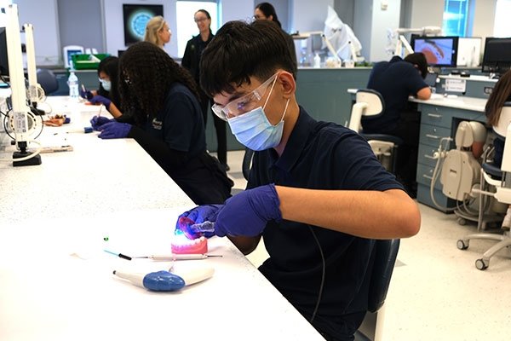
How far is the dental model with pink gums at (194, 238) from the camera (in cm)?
103.9
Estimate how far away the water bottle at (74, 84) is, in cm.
459.8
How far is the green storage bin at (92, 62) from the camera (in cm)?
499.6
